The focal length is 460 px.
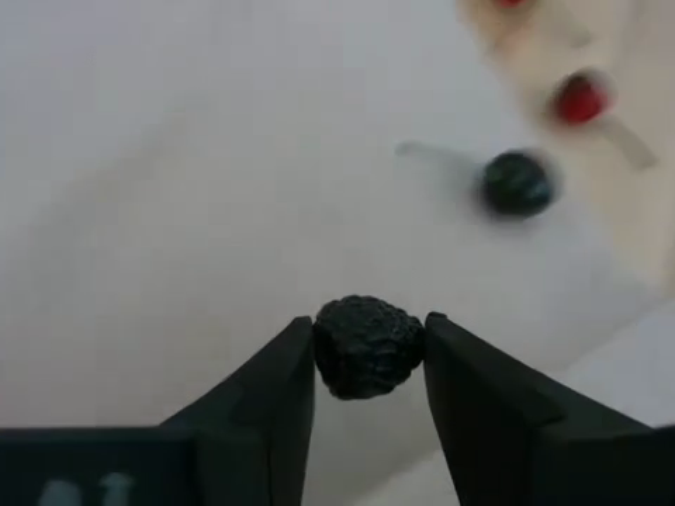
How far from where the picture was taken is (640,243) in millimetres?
182

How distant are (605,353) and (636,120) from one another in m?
0.116

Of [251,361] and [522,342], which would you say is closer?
[251,361]

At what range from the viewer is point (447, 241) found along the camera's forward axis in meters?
0.161

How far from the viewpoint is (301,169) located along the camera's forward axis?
159mm

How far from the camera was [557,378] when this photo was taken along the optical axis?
15.0 centimetres

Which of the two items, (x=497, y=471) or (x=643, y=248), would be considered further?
(x=643, y=248)

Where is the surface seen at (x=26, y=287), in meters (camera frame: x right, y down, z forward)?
(-0.089, 0.010, 0.126)

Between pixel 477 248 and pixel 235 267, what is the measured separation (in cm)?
8.4

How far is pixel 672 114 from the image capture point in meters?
0.215

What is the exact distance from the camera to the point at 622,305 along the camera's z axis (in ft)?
0.549

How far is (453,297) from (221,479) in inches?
4.84

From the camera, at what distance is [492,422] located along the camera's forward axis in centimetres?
7.1

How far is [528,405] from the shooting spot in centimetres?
6.4

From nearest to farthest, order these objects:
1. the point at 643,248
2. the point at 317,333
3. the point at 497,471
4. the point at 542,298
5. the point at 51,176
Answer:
the point at 497,471 < the point at 317,333 < the point at 51,176 < the point at 542,298 < the point at 643,248

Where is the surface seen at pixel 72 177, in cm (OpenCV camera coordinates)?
(-8.4, -2.4, 14.1)

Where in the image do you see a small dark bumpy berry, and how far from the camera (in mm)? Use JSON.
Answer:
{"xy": [366, 345], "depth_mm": 99}

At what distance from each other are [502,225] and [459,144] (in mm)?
36
